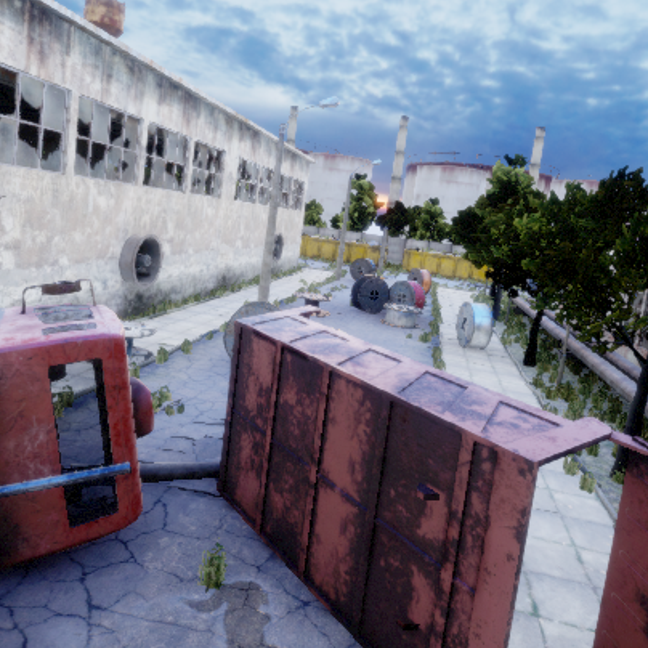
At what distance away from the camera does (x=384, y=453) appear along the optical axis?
6163 millimetres

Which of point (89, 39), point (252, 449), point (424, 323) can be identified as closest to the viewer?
point (252, 449)

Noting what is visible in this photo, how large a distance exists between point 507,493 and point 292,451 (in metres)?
3.51

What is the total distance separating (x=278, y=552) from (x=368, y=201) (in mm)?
62847

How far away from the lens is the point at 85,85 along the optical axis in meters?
16.0

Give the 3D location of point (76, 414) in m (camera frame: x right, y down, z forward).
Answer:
(-5.56, 1.97, 11.90)

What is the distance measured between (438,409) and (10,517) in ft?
17.8

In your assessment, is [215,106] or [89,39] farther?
[215,106]

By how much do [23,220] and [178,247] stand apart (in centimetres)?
963

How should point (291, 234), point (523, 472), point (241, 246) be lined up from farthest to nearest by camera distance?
point (291, 234), point (241, 246), point (523, 472)

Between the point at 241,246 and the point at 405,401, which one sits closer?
the point at 405,401

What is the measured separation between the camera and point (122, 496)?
7.34 metres

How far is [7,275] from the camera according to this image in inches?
576

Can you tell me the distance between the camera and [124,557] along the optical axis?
25.1 ft

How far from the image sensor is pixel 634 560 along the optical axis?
5648 mm

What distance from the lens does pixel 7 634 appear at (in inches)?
245

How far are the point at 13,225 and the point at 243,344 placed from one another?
32.5 feet

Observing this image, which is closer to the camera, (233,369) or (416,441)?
(416,441)

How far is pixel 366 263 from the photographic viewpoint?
43.3 metres

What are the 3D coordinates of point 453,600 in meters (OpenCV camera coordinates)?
(1.31, 2.76, 5.52)

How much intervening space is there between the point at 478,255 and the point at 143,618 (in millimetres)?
28821

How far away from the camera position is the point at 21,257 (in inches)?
590

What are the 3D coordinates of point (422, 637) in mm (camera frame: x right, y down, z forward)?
(1058, 3304, 5867)
